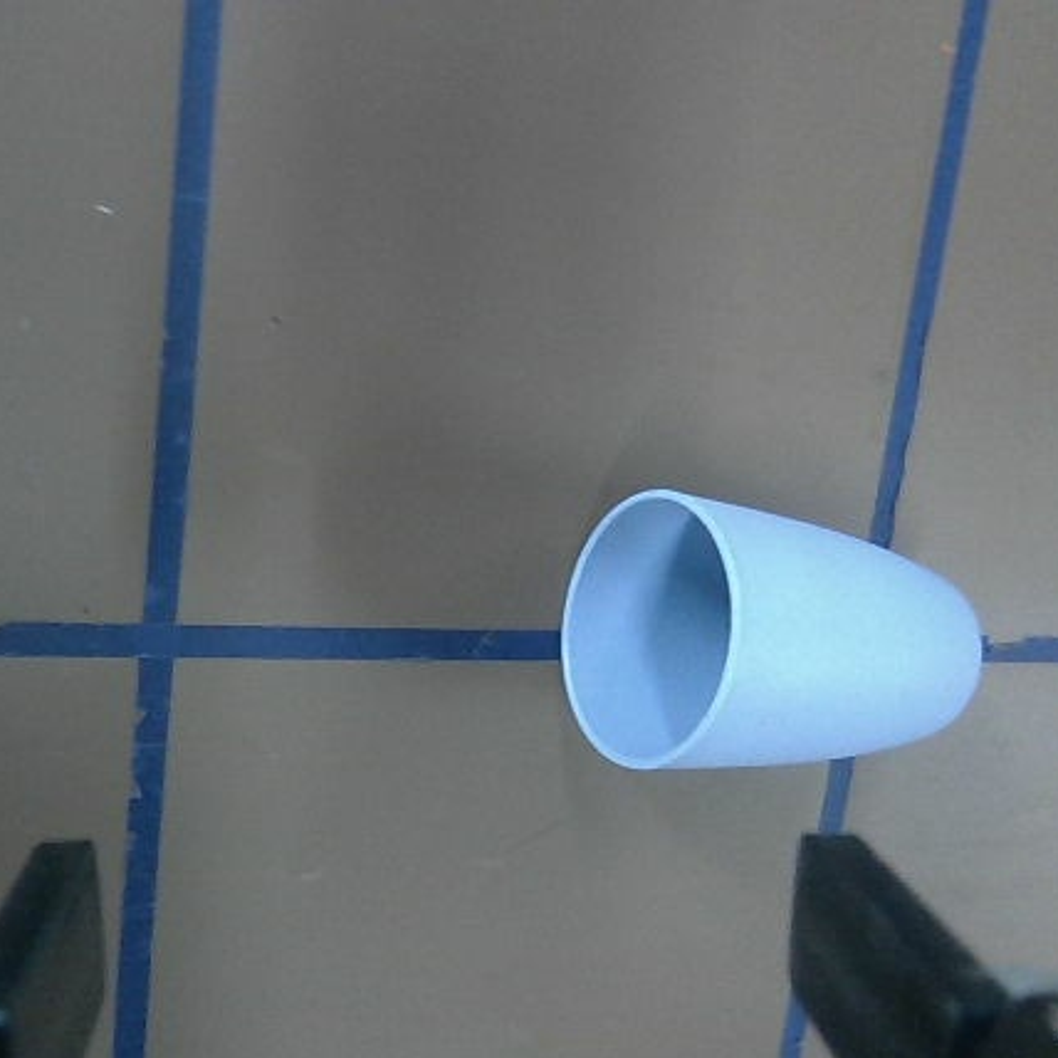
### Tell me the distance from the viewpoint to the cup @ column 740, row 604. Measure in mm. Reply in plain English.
Measured from the camera, the cup @ column 740, row 604 is 288 mm away.

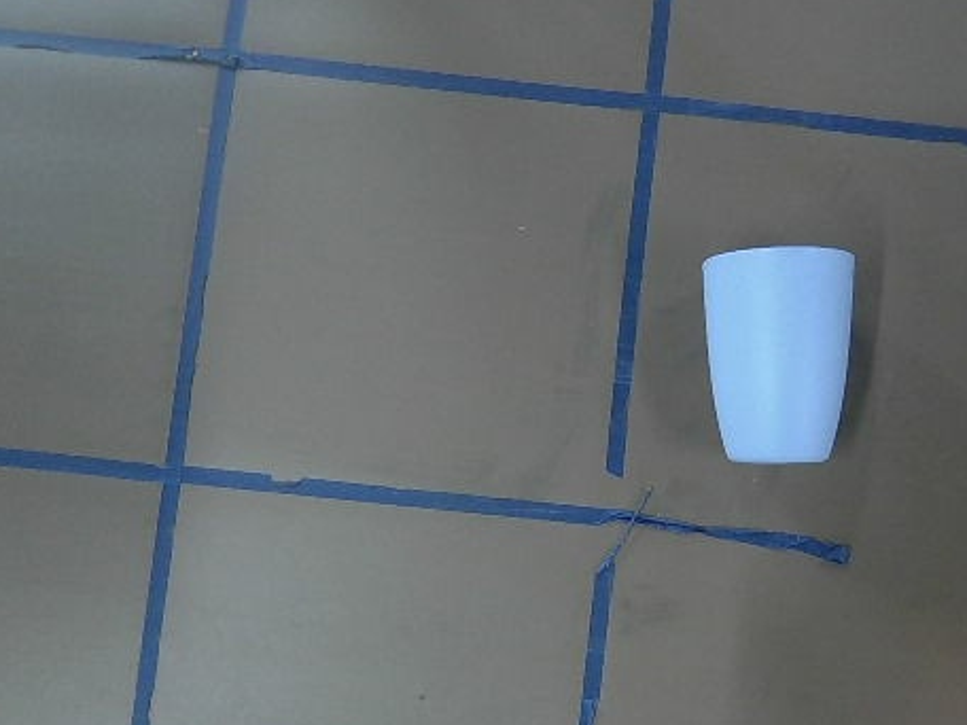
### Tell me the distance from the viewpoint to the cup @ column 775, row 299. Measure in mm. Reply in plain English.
Measured from the camera, the cup @ column 775, row 299 is 487 mm away.

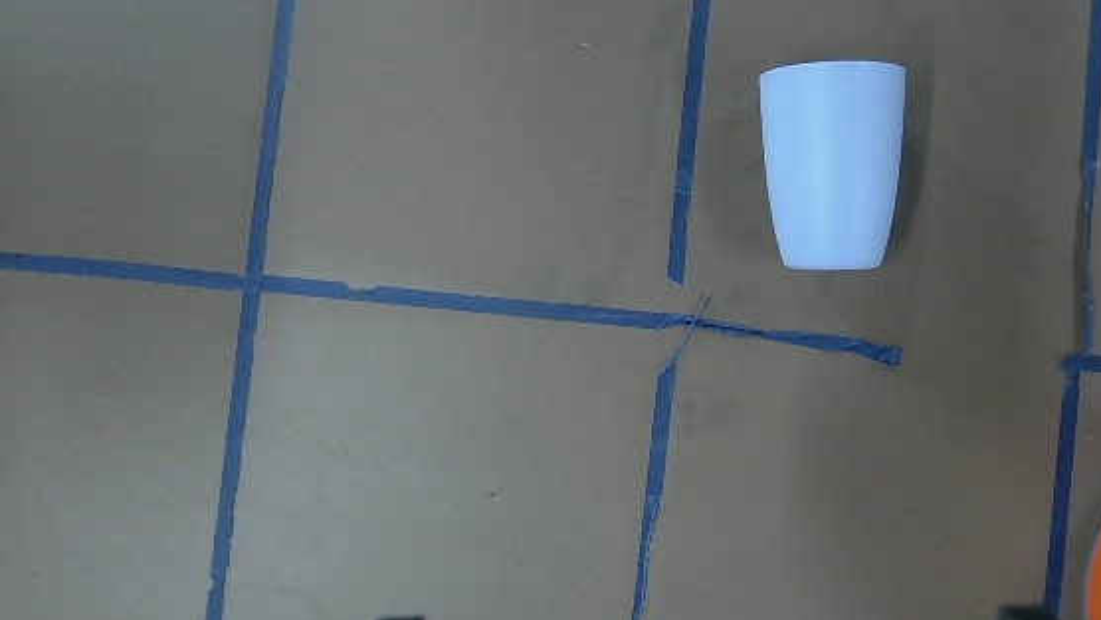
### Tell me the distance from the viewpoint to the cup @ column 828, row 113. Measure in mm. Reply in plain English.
Measured from the camera, the cup @ column 828, row 113 is 472 mm away.

